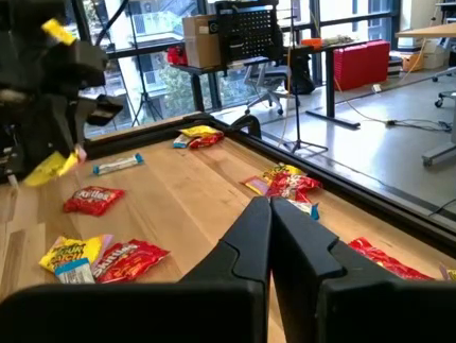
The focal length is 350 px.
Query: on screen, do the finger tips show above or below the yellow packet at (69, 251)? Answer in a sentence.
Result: In the picture, the finger tips are above the yellow packet at (69, 251).
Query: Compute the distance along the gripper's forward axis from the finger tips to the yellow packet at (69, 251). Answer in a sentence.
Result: Looking down the gripper's axis, the fingertips are behind the yellow packet at (69, 251) by 23.2 centimetres.
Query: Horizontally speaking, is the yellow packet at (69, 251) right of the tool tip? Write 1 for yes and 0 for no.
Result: 0
